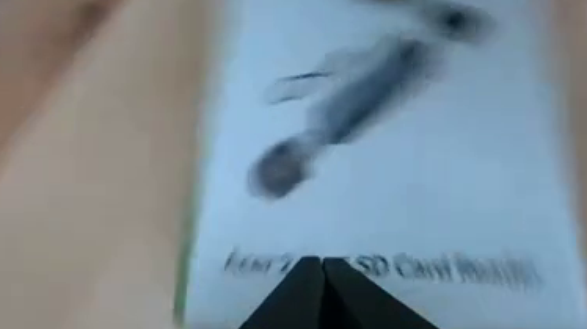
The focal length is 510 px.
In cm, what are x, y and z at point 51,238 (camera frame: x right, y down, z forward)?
(-6.3, 1.9, 12.9)

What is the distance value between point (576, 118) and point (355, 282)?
8.4cm

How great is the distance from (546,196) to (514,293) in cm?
2.6

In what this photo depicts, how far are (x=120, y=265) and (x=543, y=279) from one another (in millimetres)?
99

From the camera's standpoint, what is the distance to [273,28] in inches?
5.77

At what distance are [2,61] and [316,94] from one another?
9.8 centimetres

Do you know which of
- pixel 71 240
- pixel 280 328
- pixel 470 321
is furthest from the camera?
pixel 71 240

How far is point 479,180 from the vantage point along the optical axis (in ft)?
0.403

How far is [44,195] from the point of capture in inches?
5.30

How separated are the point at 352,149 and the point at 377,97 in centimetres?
1.7

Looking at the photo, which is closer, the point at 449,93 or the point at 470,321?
the point at 470,321

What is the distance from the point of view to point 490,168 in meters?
0.124

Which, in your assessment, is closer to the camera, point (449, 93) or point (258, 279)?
point (258, 279)

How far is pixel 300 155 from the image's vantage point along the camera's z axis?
0.418 feet

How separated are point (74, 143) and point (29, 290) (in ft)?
0.137

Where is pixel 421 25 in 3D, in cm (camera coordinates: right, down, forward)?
(3.5, -3.8, 14.5)

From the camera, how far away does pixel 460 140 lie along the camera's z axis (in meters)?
0.128

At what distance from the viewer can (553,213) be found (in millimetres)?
119

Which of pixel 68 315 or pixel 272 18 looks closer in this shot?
pixel 68 315

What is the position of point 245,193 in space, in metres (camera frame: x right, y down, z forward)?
(-0.012, 0.007, 0.123)

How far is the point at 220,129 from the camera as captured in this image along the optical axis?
133 millimetres

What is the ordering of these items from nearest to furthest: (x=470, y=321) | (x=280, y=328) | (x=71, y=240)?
1. (x=280, y=328)
2. (x=470, y=321)
3. (x=71, y=240)

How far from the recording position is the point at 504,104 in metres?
0.133
